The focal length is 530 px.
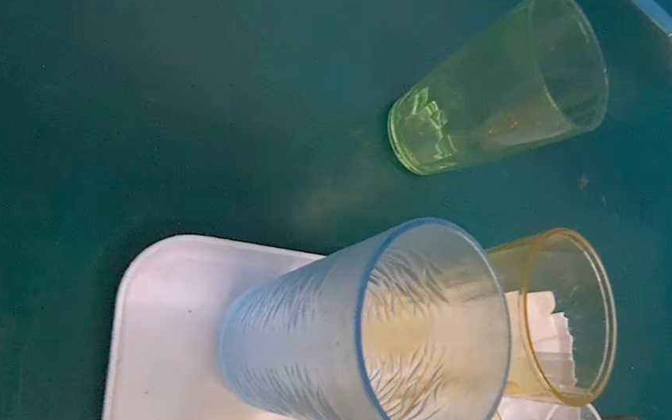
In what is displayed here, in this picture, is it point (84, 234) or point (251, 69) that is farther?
point (251, 69)

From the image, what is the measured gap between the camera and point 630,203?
0.592 meters

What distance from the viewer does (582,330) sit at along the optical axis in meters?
0.262

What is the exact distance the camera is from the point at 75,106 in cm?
28.3

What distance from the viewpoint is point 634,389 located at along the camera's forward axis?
1.705 feet

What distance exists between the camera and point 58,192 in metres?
0.272

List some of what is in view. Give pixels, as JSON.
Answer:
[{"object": "green glass", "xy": [499, 84]}]

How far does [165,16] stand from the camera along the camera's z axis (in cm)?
31.8

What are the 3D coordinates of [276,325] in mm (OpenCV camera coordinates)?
(-23, 47, 231)

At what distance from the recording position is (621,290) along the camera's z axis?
0.541m

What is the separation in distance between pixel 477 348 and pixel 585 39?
0.208m

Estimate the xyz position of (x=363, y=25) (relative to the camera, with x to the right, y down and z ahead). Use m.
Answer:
(0.024, -0.126, 0.401)

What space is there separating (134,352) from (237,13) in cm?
19.3

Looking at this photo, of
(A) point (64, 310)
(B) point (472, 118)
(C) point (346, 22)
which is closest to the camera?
(A) point (64, 310)

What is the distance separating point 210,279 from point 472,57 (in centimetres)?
19.4

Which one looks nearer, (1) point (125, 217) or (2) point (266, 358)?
(2) point (266, 358)

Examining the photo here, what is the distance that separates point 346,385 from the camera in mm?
182

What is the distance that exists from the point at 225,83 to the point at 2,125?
0.359ft
